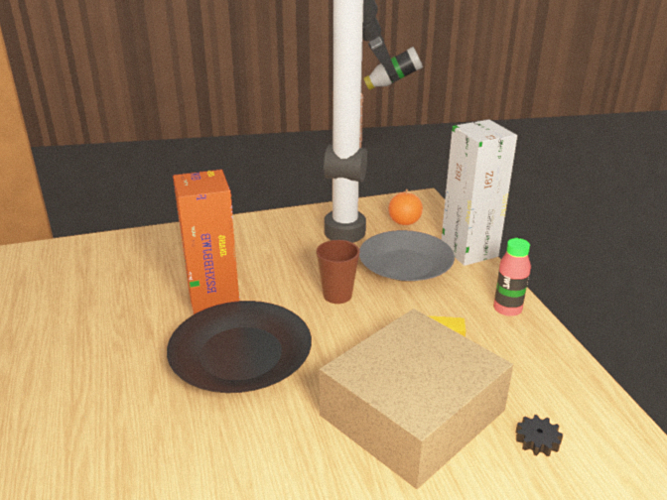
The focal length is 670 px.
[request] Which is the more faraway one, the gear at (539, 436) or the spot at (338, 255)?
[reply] the spot at (338, 255)
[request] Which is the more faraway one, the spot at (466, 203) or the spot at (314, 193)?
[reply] the spot at (314, 193)
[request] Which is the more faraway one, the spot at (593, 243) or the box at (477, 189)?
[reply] the spot at (593, 243)
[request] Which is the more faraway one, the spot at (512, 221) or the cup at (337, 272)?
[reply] the spot at (512, 221)
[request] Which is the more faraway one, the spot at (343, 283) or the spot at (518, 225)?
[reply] the spot at (518, 225)
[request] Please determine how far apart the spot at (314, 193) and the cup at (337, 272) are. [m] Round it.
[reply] approximately 2.00 m
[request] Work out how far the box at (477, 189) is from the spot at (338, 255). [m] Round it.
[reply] approximately 0.24 m
